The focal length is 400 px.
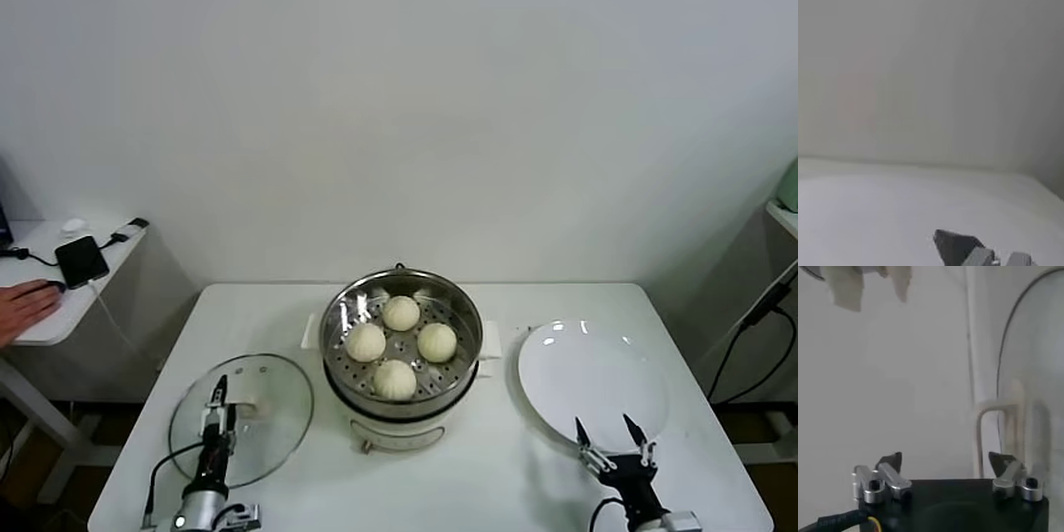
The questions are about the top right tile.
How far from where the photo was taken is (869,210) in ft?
1.463

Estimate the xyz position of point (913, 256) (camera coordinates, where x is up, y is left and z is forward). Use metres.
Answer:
(-0.117, 0.018, 0.379)

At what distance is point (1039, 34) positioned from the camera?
636 millimetres

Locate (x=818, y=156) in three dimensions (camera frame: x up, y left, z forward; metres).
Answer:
(-0.038, 0.182, 0.623)

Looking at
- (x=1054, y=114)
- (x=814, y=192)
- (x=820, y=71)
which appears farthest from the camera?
(x=1054, y=114)

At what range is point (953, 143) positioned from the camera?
2.160 ft

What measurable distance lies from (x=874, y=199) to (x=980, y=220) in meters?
0.120

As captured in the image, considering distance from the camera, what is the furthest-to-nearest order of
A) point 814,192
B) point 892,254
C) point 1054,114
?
point 1054,114 > point 814,192 > point 892,254

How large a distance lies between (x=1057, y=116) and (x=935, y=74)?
0.661 ft

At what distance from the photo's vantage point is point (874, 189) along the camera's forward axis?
476mm

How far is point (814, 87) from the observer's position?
1.964 feet

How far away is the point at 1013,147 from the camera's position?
67.6 cm

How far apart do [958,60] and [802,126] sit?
0.260 m

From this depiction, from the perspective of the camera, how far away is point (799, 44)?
58.0 cm

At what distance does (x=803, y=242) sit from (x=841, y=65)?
12.47 inches

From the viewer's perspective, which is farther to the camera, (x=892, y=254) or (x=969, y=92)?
(x=969, y=92)

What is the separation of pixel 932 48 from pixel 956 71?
50mm

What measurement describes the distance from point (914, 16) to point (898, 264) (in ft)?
1.226

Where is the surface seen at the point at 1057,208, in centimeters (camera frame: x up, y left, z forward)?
(-9.9, -16.0, 57.1)

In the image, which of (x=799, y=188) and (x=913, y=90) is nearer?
(x=799, y=188)

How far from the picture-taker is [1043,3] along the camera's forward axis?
625mm

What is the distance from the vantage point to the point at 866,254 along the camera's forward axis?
1.201ft
